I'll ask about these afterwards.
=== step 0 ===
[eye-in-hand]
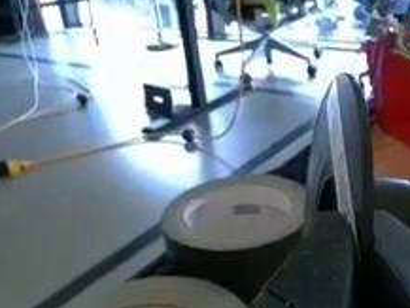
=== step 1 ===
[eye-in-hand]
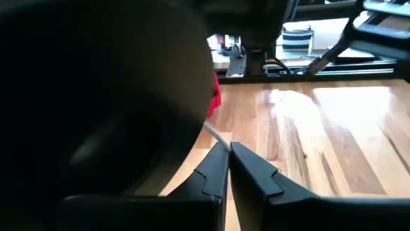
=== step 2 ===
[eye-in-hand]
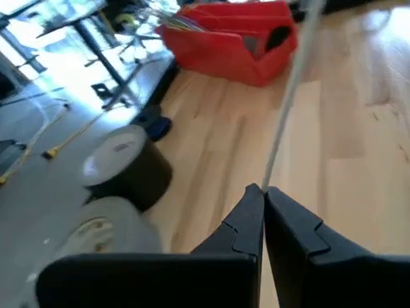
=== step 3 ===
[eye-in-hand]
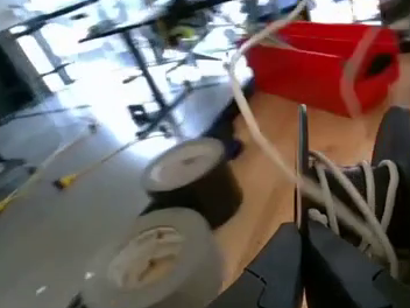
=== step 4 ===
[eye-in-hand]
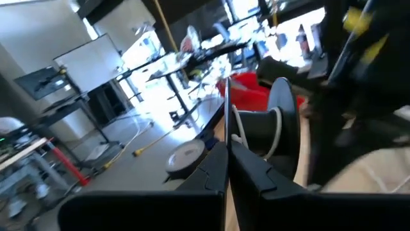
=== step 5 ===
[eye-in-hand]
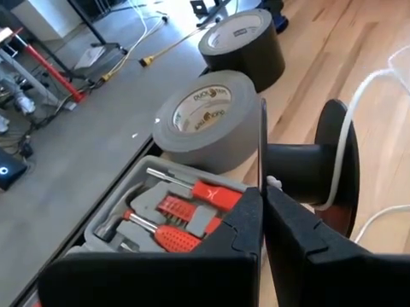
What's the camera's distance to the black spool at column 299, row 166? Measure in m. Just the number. 0.12
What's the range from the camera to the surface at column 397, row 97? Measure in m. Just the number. 0.28
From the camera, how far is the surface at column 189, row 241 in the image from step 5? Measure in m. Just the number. 0.26
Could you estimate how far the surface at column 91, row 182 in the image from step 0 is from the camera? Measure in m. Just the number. 2.70
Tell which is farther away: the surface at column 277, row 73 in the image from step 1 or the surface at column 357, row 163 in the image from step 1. surface at column 277, row 73 in the image from step 1
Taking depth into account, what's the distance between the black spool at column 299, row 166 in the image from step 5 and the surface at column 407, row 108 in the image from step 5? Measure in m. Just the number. 0.22
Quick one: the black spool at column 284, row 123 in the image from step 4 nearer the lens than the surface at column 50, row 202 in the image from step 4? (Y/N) Y
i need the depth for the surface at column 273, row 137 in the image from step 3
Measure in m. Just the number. 0.58
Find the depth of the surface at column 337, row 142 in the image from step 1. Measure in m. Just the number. 0.41
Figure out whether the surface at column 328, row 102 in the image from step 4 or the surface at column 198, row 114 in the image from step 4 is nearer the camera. surface at column 328, row 102 in the image from step 4
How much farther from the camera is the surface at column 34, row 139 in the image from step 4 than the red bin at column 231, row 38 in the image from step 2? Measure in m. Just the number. 1.99
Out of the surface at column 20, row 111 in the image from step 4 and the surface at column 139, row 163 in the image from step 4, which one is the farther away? surface at column 20, row 111 in the image from step 4
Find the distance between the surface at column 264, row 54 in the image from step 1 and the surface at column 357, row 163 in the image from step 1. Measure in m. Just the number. 0.36
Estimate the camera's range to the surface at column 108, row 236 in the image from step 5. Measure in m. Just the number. 0.31
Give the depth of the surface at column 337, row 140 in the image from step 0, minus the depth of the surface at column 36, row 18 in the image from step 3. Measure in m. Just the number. -4.12
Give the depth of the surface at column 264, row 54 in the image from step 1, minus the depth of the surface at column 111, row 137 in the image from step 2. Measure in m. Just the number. 0.19
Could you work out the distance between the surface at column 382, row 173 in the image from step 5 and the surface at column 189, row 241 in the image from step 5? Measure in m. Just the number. 0.19
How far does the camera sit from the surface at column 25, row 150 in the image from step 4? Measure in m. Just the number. 2.12
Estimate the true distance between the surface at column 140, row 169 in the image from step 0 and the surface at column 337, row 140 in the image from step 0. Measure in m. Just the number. 2.67
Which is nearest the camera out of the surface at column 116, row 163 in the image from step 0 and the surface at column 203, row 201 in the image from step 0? surface at column 203, row 201 in the image from step 0
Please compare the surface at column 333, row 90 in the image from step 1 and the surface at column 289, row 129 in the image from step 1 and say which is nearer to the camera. surface at column 289, row 129 in the image from step 1
